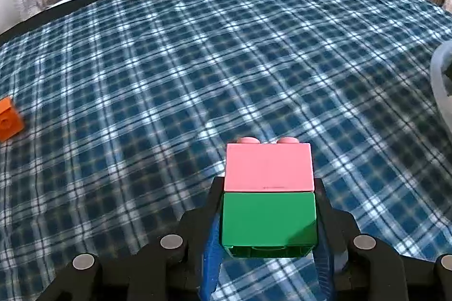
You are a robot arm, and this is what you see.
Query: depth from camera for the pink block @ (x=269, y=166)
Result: about 103 mm
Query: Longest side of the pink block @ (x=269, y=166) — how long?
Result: about 31 mm
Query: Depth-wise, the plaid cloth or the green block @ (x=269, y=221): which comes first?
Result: the green block
